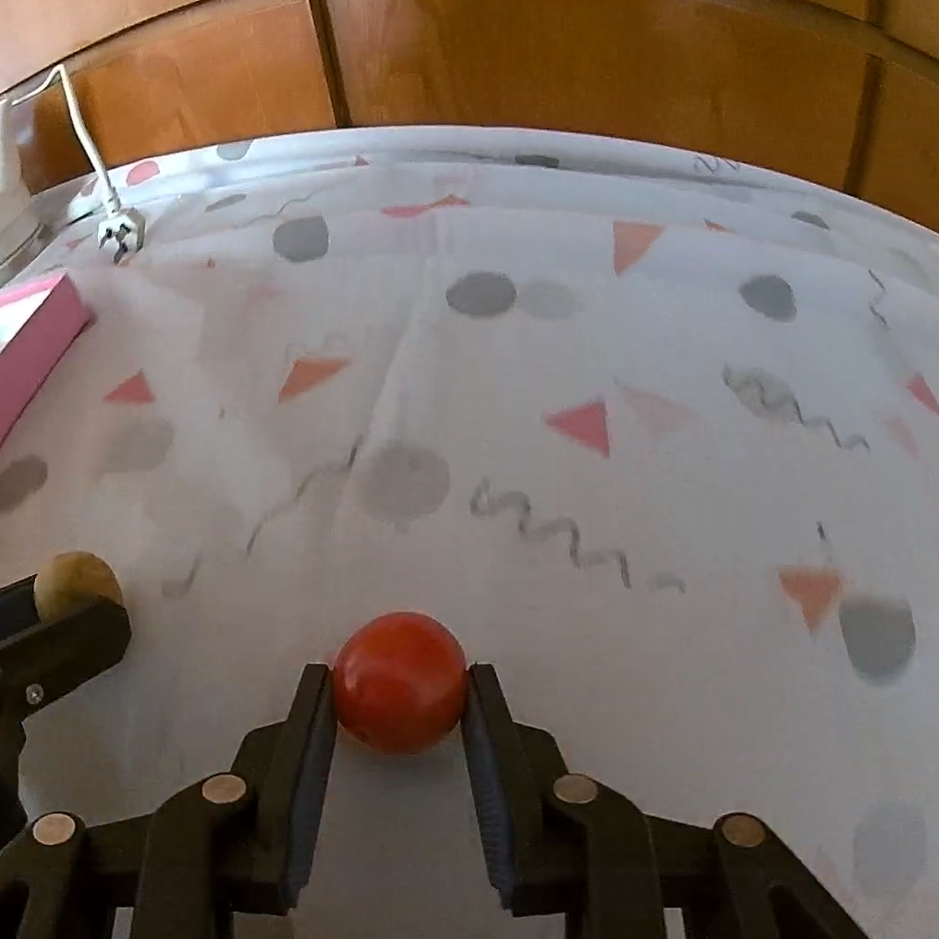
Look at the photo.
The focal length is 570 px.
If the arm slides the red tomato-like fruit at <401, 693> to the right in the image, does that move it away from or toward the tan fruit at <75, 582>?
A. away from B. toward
A
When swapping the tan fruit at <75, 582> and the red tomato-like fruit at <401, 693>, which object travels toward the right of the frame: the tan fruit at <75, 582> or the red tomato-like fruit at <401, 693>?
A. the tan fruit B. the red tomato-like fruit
A
